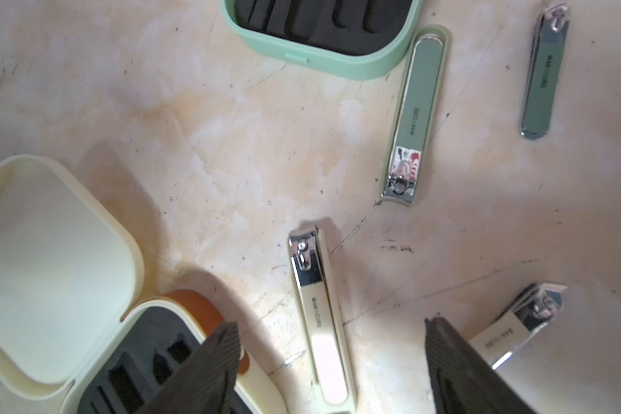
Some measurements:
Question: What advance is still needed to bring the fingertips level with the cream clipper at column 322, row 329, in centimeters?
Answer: 3.4

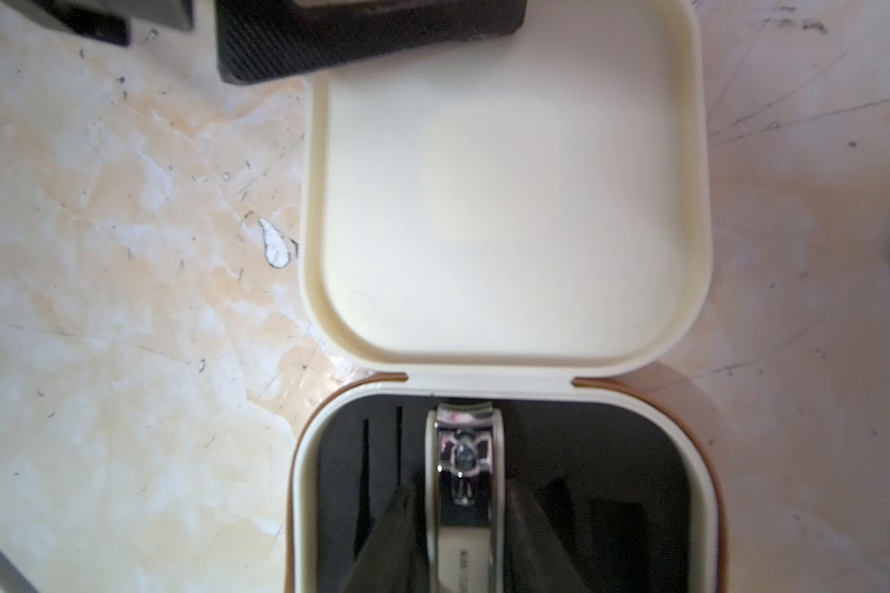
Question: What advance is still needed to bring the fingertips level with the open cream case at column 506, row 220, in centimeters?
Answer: 4.1

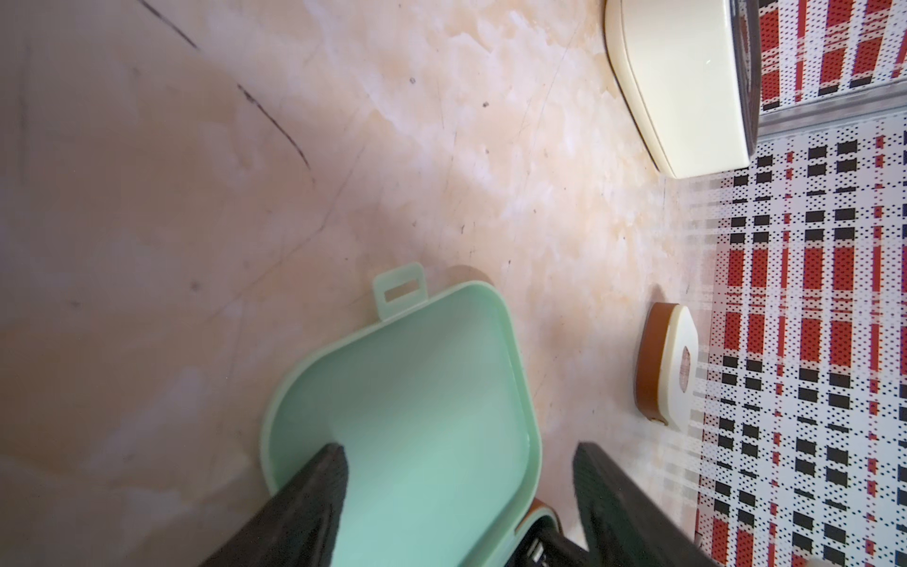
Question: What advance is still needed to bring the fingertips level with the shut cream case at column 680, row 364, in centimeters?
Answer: 17.8

